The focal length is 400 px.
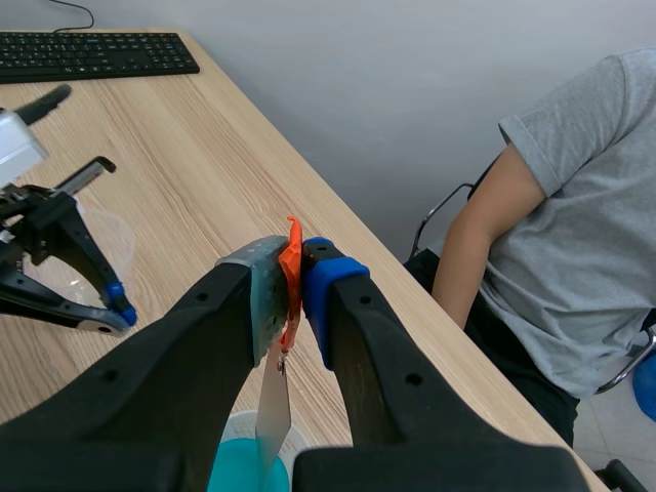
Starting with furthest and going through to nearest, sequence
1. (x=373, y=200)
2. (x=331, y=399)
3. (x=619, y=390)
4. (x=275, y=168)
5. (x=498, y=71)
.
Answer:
(x=619, y=390), (x=373, y=200), (x=498, y=71), (x=275, y=168), (x=331, y=399)

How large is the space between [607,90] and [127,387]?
0.696m

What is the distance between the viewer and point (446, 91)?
2.813 feet

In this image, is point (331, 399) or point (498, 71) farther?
point (498, 71)

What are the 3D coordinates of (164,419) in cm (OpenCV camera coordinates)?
(-3.0, 3.1, 6.9)

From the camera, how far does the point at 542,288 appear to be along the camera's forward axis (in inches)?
26.88

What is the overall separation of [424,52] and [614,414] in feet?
4.909

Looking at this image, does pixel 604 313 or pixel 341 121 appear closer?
pixel 604 313

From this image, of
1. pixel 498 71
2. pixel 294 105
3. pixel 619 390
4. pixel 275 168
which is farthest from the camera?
pixel 619 390

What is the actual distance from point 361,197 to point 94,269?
88.1 centimetres

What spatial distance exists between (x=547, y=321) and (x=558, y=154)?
28.2 cm

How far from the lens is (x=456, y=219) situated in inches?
28.57

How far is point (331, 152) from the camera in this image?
39.02 inches

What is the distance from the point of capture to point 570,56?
2.566 feet

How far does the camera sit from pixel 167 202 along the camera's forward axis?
521 millimetres

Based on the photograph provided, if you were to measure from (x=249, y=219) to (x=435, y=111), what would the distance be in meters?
0.552

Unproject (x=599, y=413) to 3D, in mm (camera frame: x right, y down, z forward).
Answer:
(975, 627, 1459)

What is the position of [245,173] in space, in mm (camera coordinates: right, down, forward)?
(-132, -104, 598)

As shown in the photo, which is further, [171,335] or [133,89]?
[133,89]

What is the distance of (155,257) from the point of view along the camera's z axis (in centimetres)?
46.5

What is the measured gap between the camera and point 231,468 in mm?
333

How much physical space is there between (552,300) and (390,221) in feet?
1.763

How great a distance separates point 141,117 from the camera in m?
0.609
